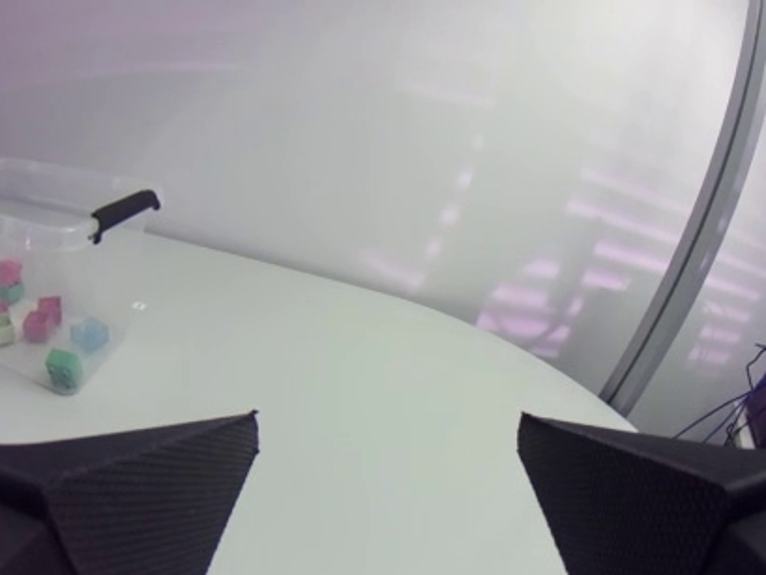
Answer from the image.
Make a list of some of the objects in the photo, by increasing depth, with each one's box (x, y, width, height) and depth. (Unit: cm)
- pink cube: [37, 296, 25, 32], 27.1 cm
- pink cube: [22, 311, 30, 32], 28.1 cm
- green cube: [45, 348, 37, 45], 31.0 cm
- blue cube: [71, 318, 38, 36], 33.7 cm

